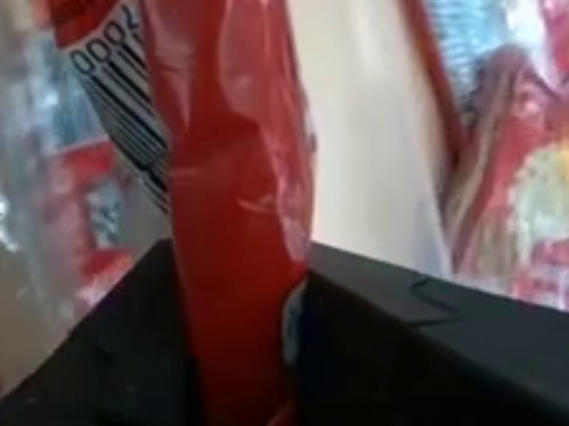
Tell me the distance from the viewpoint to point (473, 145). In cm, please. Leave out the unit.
33.2
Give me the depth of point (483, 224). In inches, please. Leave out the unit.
12.5
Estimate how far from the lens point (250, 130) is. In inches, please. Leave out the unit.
3.1
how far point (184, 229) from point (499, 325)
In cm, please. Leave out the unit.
2.9
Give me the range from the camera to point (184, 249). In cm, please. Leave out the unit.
7.9
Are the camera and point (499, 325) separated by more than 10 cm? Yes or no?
no
